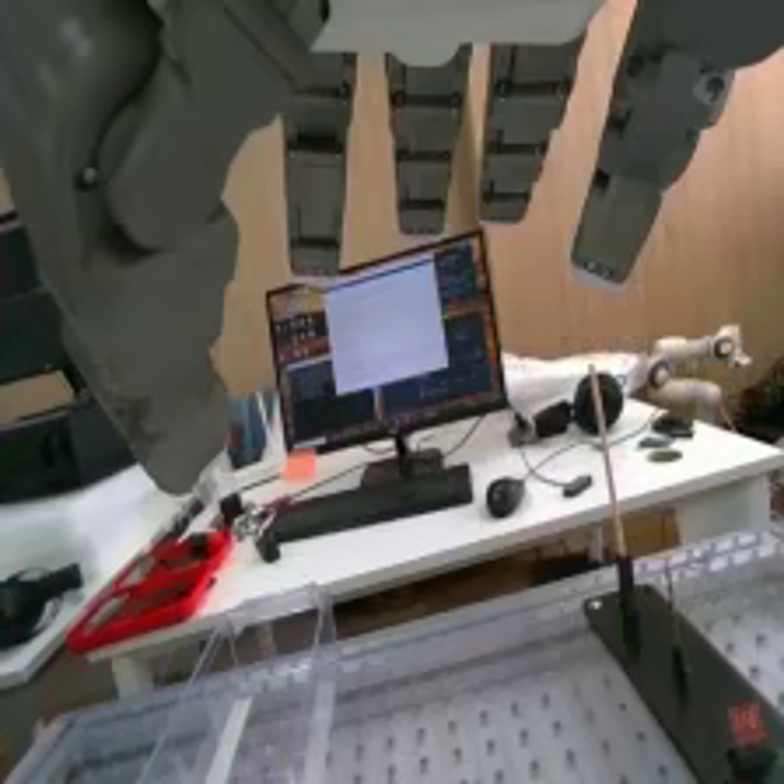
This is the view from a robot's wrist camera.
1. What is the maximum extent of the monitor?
about 52.6 centimeters
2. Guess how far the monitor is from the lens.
about 113.2 centimeters
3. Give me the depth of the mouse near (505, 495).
about 83.4 centimeters
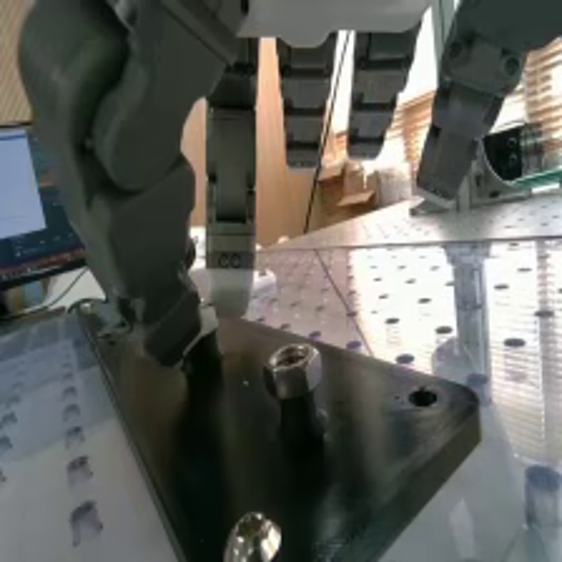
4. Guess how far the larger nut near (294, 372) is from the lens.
about 7.7 centimeters
